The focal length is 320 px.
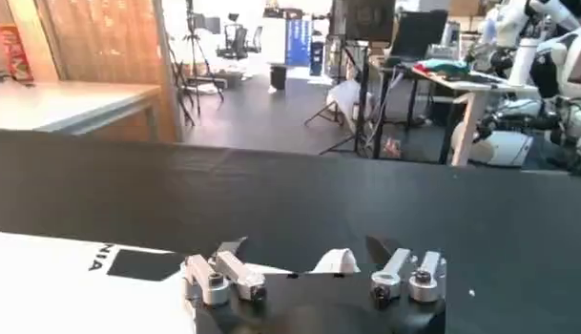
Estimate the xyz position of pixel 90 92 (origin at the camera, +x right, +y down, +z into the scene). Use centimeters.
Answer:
(-72.2, -26.9, 114.3)

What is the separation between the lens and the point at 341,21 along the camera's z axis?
2844mm

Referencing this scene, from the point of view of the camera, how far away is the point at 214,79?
5112 millimetres

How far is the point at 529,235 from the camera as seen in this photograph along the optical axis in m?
0.400

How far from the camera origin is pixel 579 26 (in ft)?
6.705

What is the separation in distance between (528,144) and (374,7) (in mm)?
1620

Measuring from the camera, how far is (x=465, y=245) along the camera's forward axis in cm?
38.0

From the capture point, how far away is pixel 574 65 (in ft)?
4.676

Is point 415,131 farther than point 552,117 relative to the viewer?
Yes

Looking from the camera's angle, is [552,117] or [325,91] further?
[325,91]

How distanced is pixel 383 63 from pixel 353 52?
59.67 inches

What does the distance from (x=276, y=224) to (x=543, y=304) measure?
296 mm

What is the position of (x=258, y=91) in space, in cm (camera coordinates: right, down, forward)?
(-52.2, -122.6, 514.4)

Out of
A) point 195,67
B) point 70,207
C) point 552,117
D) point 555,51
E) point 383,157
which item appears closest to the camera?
point 70,207

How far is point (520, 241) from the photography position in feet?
1.270

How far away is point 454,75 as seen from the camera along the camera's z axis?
4.954ft

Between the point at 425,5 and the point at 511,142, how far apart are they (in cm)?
470.6

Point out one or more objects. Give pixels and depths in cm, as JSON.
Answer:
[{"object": "T-shirt", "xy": [44, 284], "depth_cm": 30.5}]
